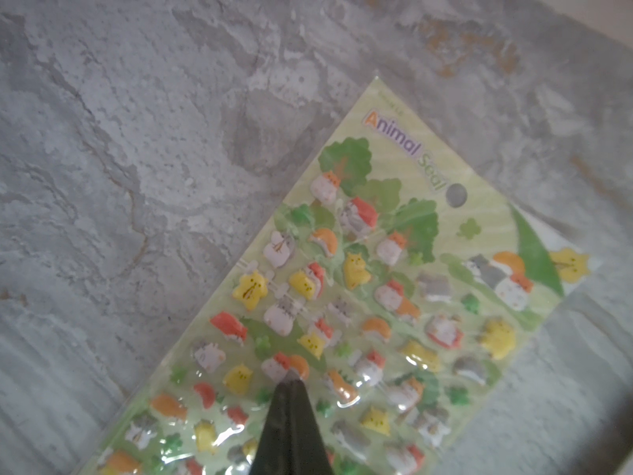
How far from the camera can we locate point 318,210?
0.097 m

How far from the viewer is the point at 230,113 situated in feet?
0.317

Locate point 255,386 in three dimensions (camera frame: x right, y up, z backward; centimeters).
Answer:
(-2.3, -5.1, -9.4)

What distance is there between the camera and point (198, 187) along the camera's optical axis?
95mm

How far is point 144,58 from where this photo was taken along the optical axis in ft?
0.311

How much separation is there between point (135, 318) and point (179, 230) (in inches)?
1.36

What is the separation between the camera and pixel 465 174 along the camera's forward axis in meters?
0.103

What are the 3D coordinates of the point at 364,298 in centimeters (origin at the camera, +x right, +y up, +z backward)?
(1.7, -2.0, -9.7)

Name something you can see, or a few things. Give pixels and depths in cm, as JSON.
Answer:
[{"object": "green sheet", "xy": [389, 287], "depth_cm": 9.8}]

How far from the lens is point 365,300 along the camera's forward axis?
0.097 m

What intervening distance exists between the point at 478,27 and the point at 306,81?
66 mm

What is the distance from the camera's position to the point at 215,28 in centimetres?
9.7

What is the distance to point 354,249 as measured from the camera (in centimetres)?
9.7

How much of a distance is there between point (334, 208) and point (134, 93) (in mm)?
85

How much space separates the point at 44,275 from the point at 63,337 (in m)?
0.023
